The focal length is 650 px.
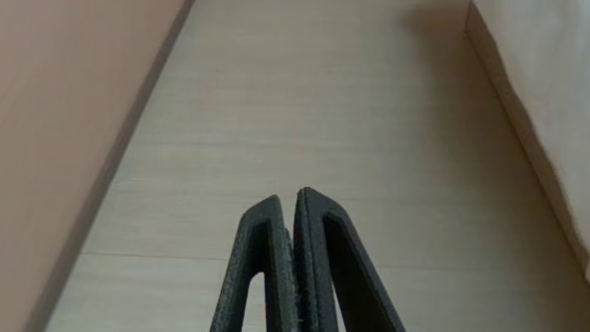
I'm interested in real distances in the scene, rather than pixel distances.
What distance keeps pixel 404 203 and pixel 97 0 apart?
0.701 meters

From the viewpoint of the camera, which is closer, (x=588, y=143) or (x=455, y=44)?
(x=588, y=143)

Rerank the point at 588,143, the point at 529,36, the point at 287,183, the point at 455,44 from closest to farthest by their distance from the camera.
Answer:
the point at 588,143 < the point at 529,36 < the point at 287,183 < the point at 455,44

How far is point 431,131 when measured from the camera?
1.497 m

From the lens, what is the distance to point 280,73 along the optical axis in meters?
1.761

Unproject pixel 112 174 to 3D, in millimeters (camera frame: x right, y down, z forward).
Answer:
(-378, 17, 1323)

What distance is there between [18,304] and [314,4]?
5.166 ft

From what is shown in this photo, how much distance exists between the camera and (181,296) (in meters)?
1.033

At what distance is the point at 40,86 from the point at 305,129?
0.667 m

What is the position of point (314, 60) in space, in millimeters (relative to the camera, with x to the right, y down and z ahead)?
(50, -286, 1837)

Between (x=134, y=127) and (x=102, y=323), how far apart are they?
2.045ft

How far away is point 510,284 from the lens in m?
1.077

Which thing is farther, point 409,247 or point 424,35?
point 424,35

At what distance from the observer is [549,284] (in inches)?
42.47

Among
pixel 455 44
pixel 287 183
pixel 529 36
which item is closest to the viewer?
pixel 529 36

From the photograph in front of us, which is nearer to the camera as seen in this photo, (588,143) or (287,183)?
(588,143)

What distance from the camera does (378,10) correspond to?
2.145m

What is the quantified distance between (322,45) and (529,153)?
740 millimetres

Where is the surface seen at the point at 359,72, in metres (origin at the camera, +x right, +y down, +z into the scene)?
(0.165, -0.241, 1.761)

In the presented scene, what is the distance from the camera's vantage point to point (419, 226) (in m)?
1.205

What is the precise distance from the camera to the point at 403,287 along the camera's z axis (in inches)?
41.94

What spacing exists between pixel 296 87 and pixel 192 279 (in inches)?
29.36

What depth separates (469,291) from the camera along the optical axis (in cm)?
106.1
